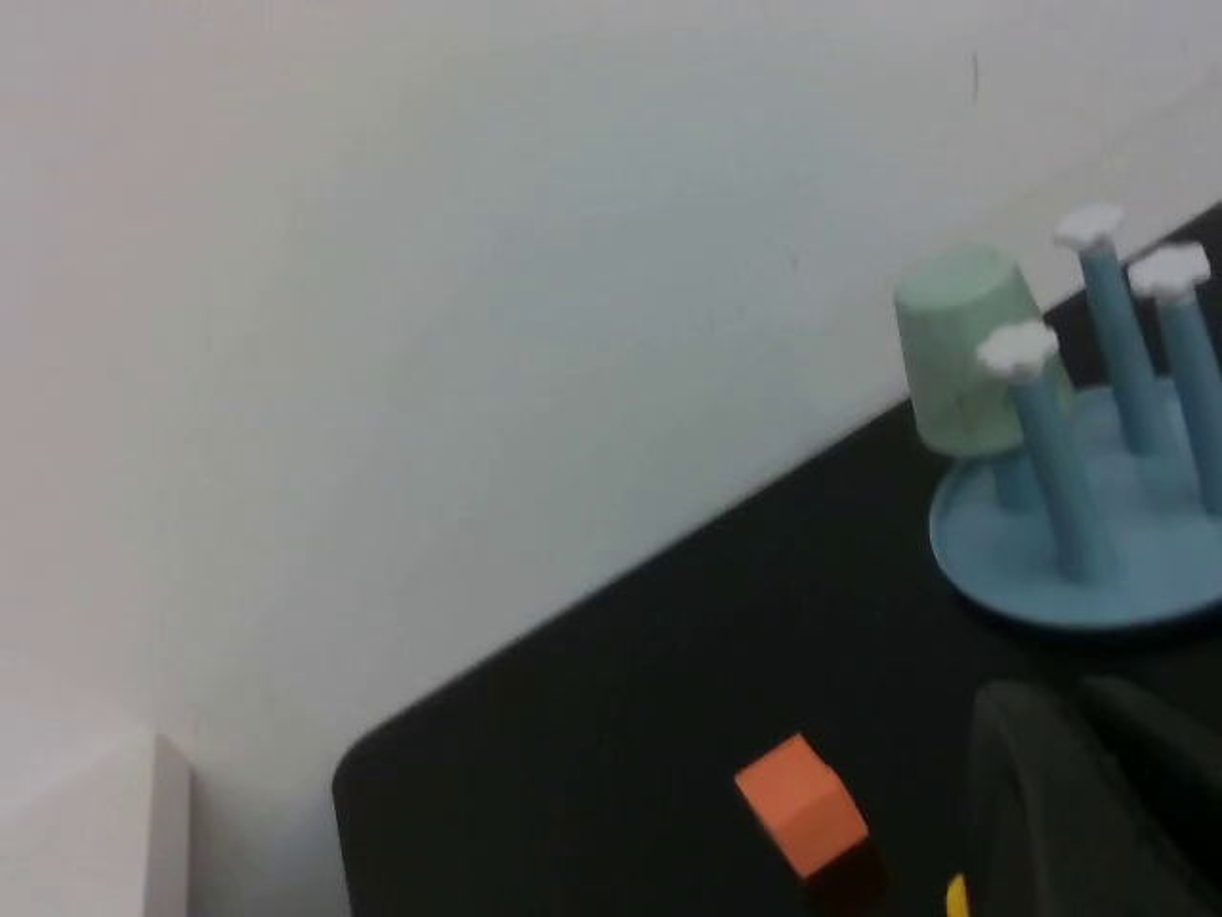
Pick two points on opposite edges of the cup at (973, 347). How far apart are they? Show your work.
Actual span ≈ 11.2 cm
Opposite edges: (957, 246), (992, 455)
Apparent span = √((992 − 957)² + (455 − 246)²) = 212 px
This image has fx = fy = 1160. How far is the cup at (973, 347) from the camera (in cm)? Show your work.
Distance = focal length × actual span / apparent span = 1160 × 11.2 / 212 = 61.3 cm
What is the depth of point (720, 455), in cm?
80.1
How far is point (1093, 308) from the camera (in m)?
0.63
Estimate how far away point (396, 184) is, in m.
0.65
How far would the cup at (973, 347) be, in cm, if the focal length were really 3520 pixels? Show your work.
Distance = focal length × actual span / apparent span = 3520 × 11.2 / 212 = 186.0 cm
